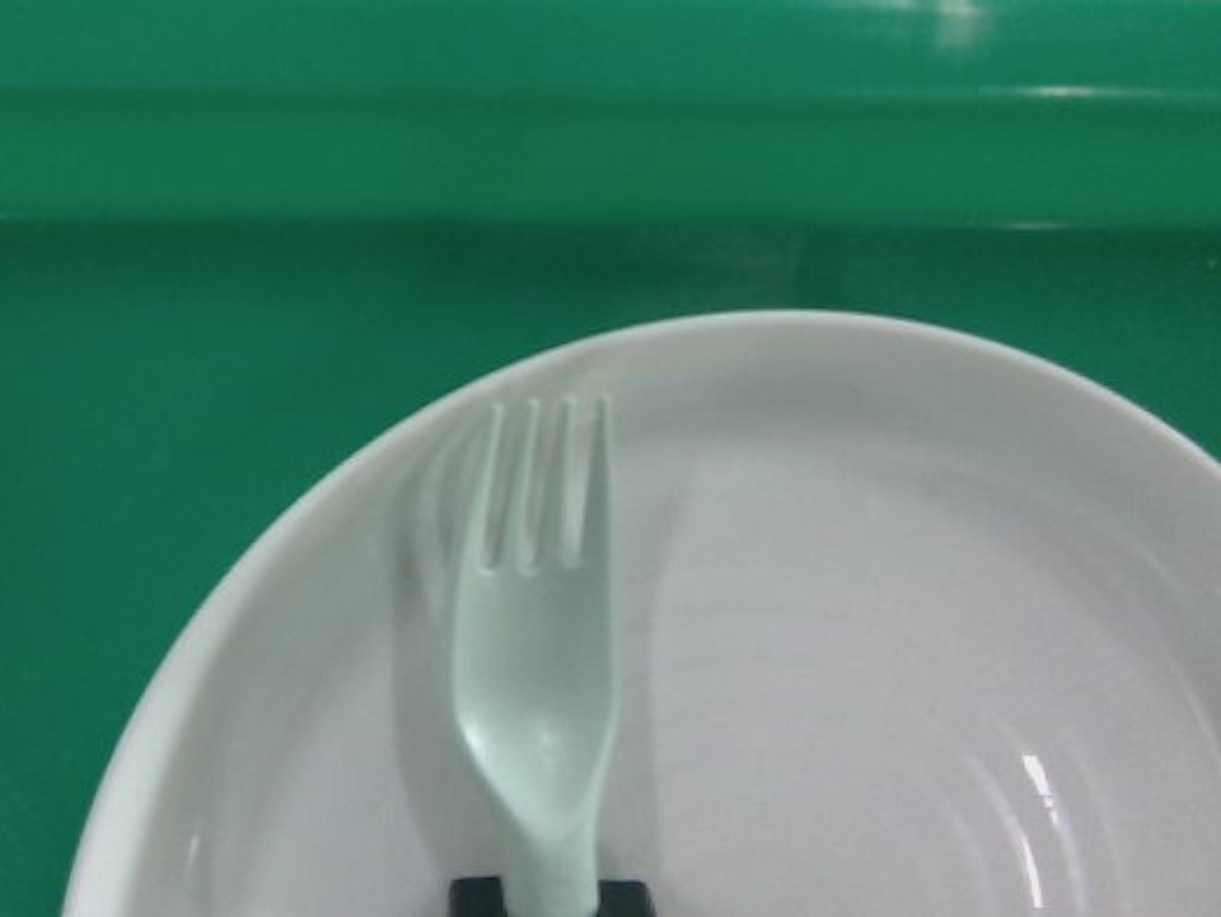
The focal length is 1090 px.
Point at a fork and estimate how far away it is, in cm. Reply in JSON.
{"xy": [532, 602], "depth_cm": 14.8}
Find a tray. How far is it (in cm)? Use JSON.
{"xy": [94, 256], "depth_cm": 15.6}
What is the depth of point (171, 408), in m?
0.156
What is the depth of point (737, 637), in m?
0.154
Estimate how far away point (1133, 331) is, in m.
0.162
